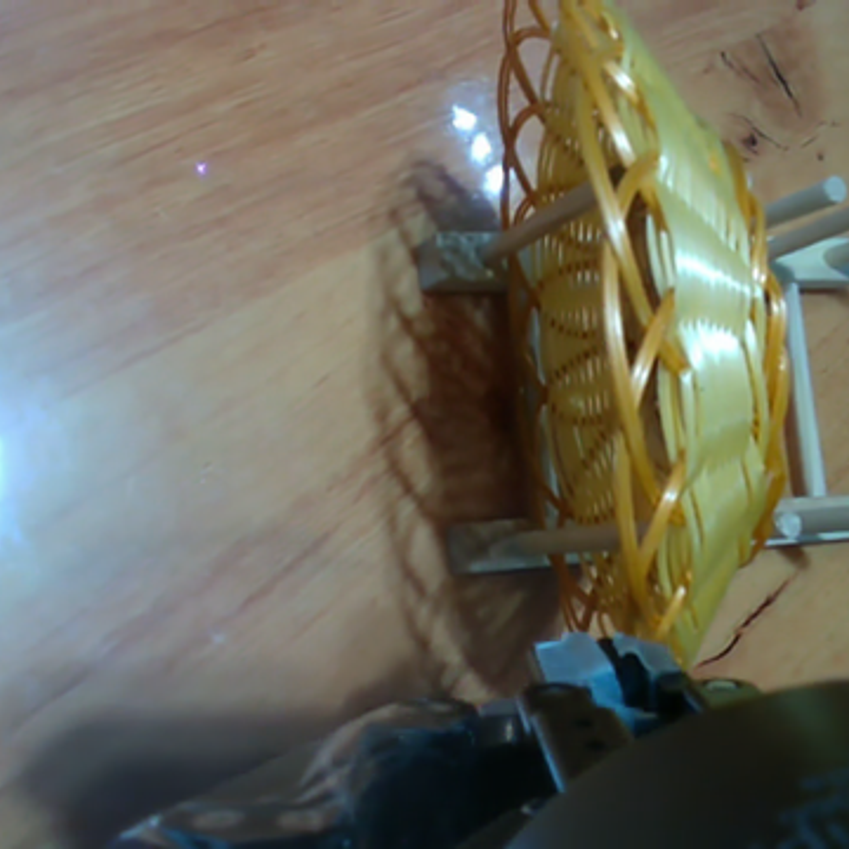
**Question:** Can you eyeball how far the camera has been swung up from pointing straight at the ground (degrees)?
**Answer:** ~24 degrees

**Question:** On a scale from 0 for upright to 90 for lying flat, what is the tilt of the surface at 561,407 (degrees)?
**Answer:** ~15 degrees

